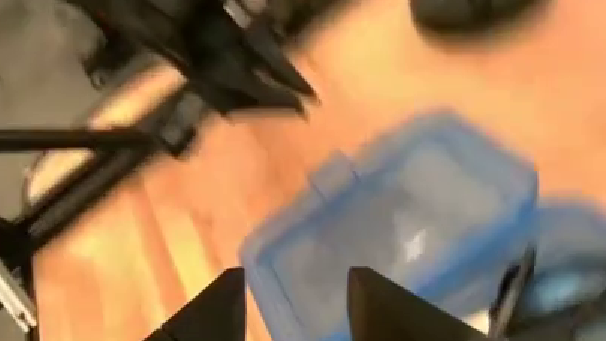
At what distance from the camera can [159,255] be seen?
47.5 centimetres

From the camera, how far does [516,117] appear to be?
398 mm

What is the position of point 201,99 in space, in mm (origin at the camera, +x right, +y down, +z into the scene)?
(-80, -55, 377)

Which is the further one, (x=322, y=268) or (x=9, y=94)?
(x=9, y=94)

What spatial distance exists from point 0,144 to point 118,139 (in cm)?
12.4

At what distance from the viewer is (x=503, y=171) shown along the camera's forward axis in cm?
37.2

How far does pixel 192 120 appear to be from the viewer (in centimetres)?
40.7

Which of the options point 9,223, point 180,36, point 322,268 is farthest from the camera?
point 9,223

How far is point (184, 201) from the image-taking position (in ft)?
1.65

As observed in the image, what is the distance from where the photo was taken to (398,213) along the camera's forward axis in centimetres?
39.1

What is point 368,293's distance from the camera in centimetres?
8.8

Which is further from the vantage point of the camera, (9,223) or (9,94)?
(9,94)

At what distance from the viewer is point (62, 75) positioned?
2.60m

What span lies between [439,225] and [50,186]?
1.591ft

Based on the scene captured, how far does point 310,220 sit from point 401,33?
0.22 meters

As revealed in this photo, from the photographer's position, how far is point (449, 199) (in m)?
0.38

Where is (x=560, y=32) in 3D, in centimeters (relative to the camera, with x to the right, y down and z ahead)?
(20.8, -11.2, 42.8)

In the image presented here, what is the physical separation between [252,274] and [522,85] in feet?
0.88

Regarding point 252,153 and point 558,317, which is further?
point 252,153

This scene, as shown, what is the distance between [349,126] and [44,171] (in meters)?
0.43

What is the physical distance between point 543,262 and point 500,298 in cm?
3.6

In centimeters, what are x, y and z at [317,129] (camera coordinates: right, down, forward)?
(1.3, -3.9, 48.1)

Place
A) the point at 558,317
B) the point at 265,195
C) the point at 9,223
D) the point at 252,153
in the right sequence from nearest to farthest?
the point at 558,317, the point at 265,195, the point at 252,153, the point at 9,223
